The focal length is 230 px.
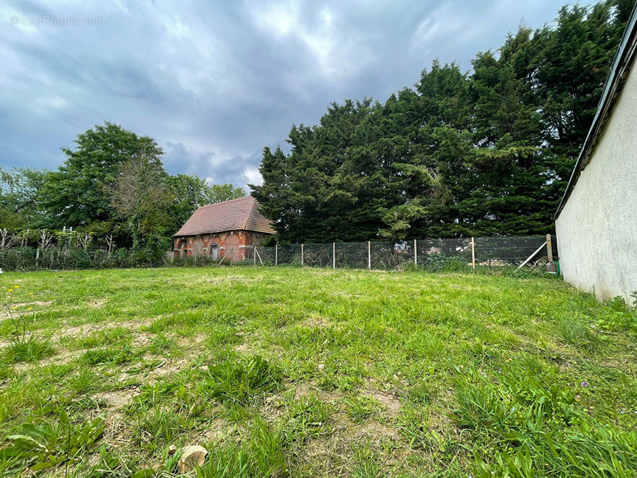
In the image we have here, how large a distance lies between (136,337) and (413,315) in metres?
3.38

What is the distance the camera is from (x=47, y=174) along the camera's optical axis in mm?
25391

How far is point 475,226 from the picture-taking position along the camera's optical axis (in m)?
11.1

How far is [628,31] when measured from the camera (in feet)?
7.84

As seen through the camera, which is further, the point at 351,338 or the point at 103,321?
the point at 103,321

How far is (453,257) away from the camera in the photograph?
10492 millimetres

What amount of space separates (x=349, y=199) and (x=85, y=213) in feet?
93.2

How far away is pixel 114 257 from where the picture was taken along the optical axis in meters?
14.5

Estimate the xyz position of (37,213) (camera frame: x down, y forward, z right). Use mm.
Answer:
(-3030, 26500, -32706)

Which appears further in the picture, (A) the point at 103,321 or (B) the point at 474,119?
(B) the point at 474,119

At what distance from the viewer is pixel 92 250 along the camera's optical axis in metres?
15.1

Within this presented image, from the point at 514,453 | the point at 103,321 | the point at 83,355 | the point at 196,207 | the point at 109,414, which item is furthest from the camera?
the point at 196,207

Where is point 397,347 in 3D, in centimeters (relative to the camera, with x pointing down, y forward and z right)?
(106, 222, 77)

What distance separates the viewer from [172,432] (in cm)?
122

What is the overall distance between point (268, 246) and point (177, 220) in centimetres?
2038

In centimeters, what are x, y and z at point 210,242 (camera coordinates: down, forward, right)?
(31, 2152, -1027)

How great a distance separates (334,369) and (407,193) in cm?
1360

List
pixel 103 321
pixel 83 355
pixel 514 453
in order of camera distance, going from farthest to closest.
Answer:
pixel 103 321
pixel 83 355
pixel 514 453

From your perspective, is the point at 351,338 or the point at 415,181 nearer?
the point at 351,338

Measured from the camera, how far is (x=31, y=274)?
33.1 feet

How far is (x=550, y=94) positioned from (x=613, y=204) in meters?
11.9

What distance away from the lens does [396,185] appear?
1315 cm

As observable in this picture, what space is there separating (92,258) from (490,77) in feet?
82.0
